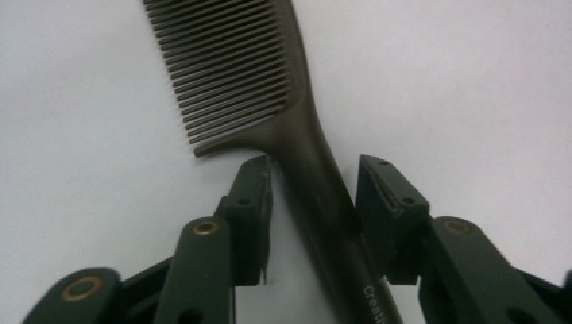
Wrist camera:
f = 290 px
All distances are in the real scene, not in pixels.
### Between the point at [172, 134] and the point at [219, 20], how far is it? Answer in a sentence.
I get 4.6 centimetres.

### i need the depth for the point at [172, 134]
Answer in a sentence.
Its depth is about 10.7 centimetres.

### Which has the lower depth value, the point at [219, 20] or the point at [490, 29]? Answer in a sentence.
The point at [219, 20] is in front.

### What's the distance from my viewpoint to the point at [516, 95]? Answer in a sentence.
The point at [516, 95] sits about 13.6 centimetres away.

